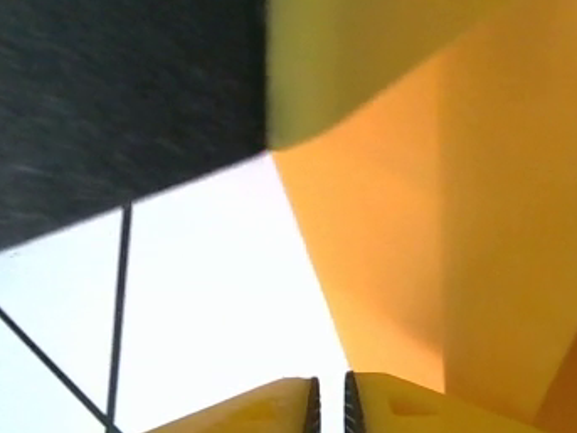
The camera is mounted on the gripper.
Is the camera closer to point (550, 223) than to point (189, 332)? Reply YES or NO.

YES

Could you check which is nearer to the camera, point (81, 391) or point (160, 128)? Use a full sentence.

Of point (81, 391) and point (160, 128), the one in front from the camera's view is point (160, 128).

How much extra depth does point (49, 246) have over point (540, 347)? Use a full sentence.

The camera's distance to point (49, 246) is greater than its distance to point (540, 347) by 100 millimetres.

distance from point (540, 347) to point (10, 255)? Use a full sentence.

Going straight from point (540, 347) to point (10, 255) covers 170 millimetres.

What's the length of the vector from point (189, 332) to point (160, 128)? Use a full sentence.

As the crow flies, point (189, 332) to point (160, 128) is 110 millimetres.

